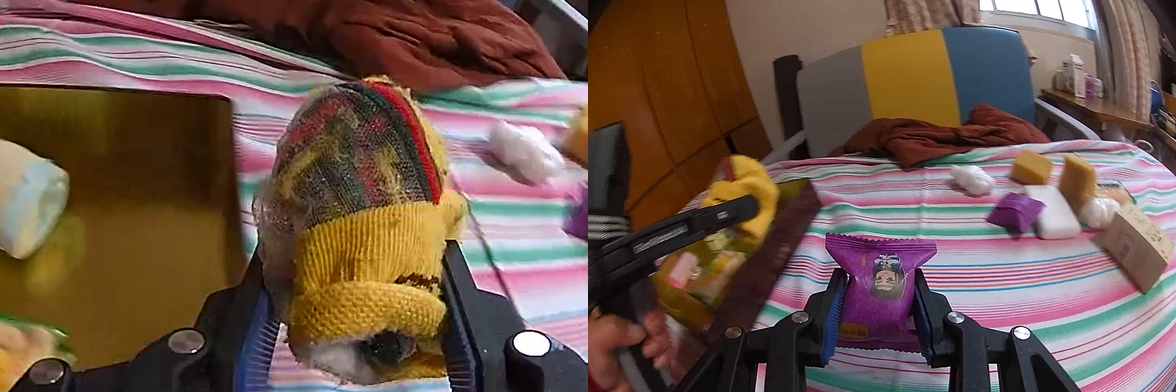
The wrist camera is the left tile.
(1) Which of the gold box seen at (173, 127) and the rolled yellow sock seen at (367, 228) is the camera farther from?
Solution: gold box
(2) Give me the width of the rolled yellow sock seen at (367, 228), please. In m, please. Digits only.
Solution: 0.041
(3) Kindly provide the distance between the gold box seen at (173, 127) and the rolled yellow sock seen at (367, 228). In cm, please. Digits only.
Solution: 21.0
